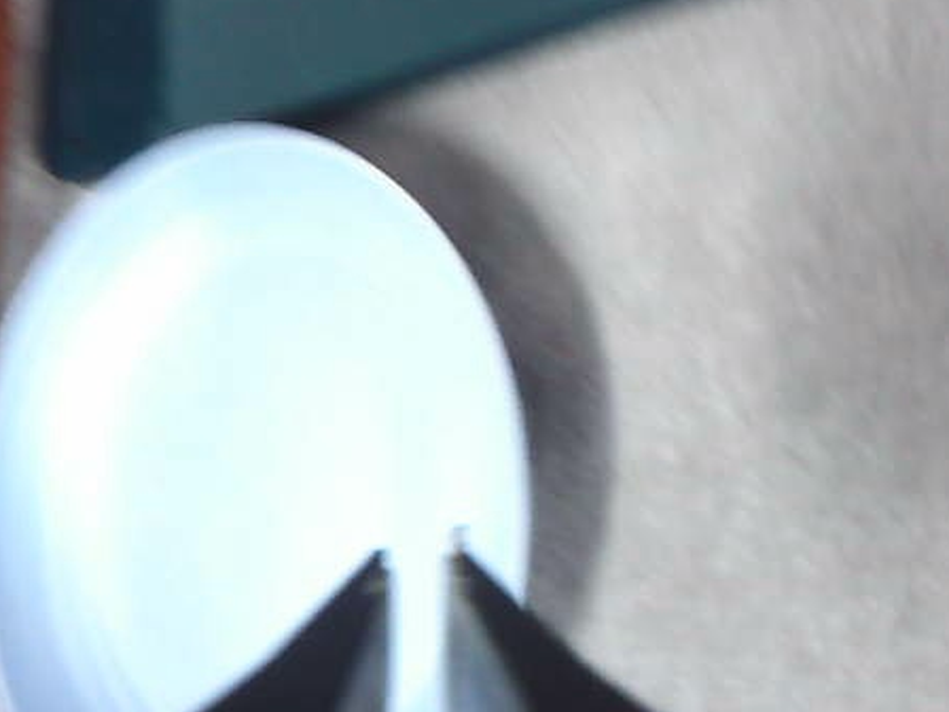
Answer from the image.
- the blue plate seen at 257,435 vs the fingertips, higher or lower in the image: higher
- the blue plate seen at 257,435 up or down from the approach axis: down
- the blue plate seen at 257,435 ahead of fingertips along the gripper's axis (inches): 5.8
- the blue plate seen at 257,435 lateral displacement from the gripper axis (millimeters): left 47
